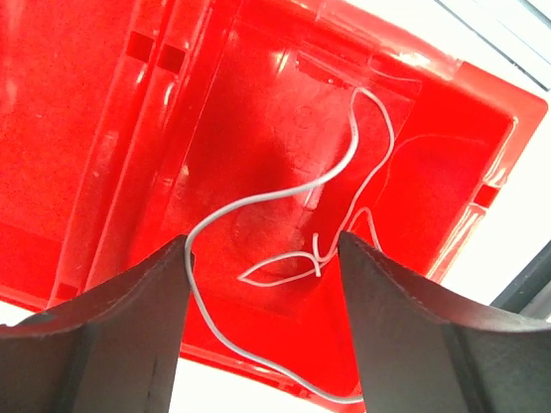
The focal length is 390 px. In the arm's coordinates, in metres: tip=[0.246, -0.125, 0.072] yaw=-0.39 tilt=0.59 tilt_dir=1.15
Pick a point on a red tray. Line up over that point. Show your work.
Red tray: at (98, 140)
Spot straight below the gripper: (264, 195)
Offset right in the image ≈ -0.052 m
Offset up in the image ≈ 0.041 m
Image right, in the arm's axes = (cos(yaw), sin(yaw)) = (cos(-0.39), sin(-0.39)) = (0.925, -0.380)
Image up, in the arm's axes = (-sin(yaw), cos(yaw)) = (0.380, 0.925)
Move = offset right × image right + offset up × image up = -0.052 × (0.925, -0.380) + 0.041 × (0.380, 0.925) = (-0.033, 0.058) m
New position = tip + move = (0.246, -0.125) + (-0.033, 0.058) = (0.213, -0.067) m
Distance to move = √((-0.033)² + 0.058²) = 0.067 m
Lined up before moving (within 0.02 m)? 0.067 ≥ 0.02, so no
